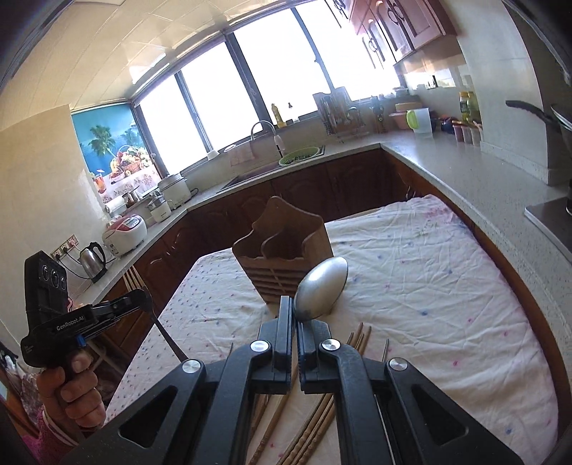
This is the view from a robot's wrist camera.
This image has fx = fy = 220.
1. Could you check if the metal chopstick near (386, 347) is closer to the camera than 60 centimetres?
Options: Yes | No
Yes
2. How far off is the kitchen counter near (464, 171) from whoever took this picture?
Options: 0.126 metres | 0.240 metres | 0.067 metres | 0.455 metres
0.455 metres
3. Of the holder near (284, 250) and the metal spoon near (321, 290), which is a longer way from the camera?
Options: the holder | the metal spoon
the holder
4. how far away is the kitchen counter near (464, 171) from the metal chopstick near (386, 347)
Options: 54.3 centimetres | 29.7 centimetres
54.3 centimetres
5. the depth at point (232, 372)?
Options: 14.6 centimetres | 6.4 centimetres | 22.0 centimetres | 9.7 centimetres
6.4 centimetres
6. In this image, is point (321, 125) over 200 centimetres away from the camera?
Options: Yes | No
No
